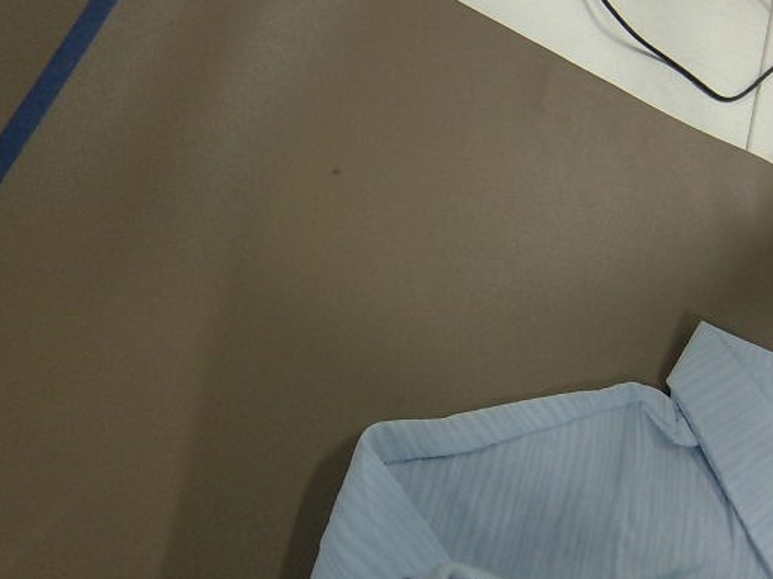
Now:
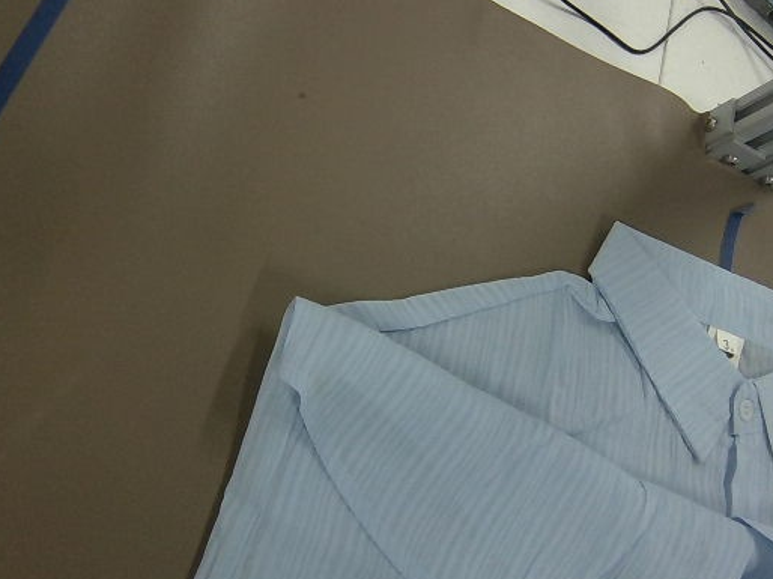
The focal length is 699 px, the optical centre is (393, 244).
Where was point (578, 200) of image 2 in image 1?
[656, 295]
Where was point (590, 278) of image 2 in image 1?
[668, 392]
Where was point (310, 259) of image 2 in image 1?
[336, 370]
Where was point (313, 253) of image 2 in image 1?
[340, 363]
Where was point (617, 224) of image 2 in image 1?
[702, 325]
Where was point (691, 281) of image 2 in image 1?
out of view
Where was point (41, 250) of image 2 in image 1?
[23, 363]
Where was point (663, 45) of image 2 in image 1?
[755, 91]
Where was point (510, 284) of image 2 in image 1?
[572, 400]
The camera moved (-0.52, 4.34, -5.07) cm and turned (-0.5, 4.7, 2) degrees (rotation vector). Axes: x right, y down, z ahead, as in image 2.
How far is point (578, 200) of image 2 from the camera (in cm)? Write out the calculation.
In image 1: (656, 295)
Lens distortion: small
Corrected for the turn = (656, 295) rotated by (0.5, -4.7, -2) degrees = (594, 280)
Disparity in y = 280 - 200 = 80 px
Pixels from centre = 280 - 244 = 36 px
Depth = (focal length * move down - pixels from centre * move ahead) / disparity = (699 * 4.34 - 36 * (-5.07)) / 80 = (3033.66 - (-182.52)) / 80 = 3216.18 / 80 = 40.2 cm
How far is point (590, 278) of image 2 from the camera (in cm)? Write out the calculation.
In image 1: (668, 392)
Lens distortion: small
Corrected for the turn = (668, 392) rotated by (0.5, -4.7, -2) degrees = (608, 373)
Disparity in y = 373 - 278 = 95 px
Pixels from centre = 373 - 244 = 129 px
Depth = (focal length * move down - pixels from centre * move ahead) / disparity = (699 * 4.34 - 129 * (-5.07)) / 95 = (3033.66 - (-654.03)) / 95 = 3687.69 / 95 = 38.8 cm
